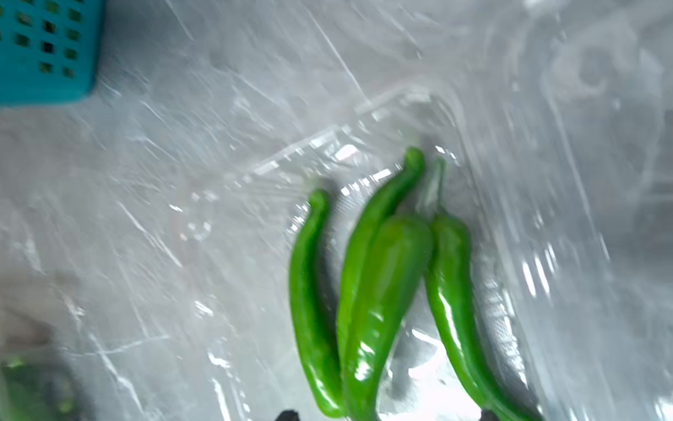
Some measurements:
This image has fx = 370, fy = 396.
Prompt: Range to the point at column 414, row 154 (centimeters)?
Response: 16.6 cm

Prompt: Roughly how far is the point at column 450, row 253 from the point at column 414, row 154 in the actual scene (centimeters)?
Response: 4.6 cm

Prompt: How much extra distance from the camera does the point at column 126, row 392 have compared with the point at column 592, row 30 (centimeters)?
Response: 14.8 cm

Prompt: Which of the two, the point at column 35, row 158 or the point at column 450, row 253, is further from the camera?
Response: the point at column 35, row 158

